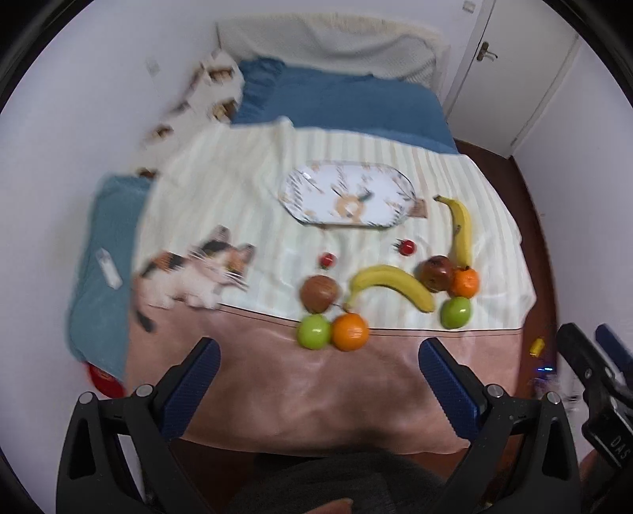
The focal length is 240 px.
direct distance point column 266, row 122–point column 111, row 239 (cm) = 79.6
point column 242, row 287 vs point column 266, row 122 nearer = point column 242, row 287
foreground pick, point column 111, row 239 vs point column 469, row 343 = point column 469, row 343
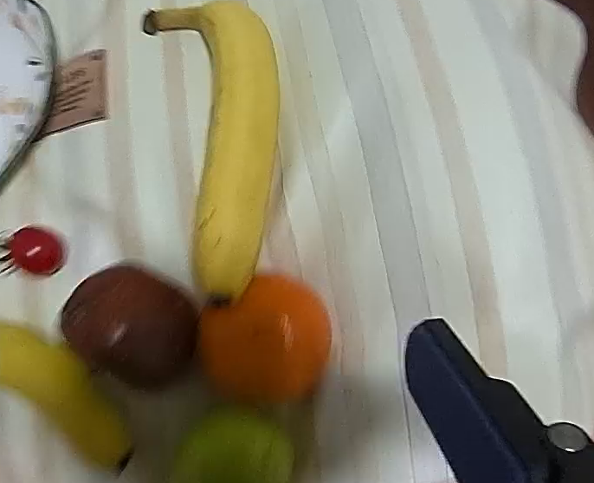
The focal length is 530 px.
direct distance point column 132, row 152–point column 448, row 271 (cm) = 17.4
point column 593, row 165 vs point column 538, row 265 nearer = point column 538, row 265
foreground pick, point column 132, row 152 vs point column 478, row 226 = point column 478, row 226
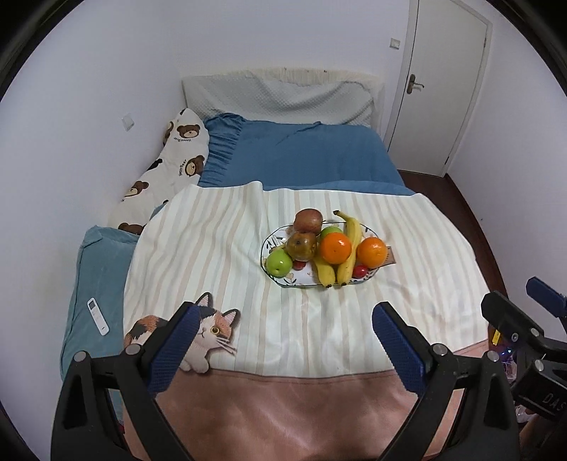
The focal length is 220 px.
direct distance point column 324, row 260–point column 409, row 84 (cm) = 173.8
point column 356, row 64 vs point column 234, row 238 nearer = point column 234, row 238
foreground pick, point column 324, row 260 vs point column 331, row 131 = point column 324, row 260
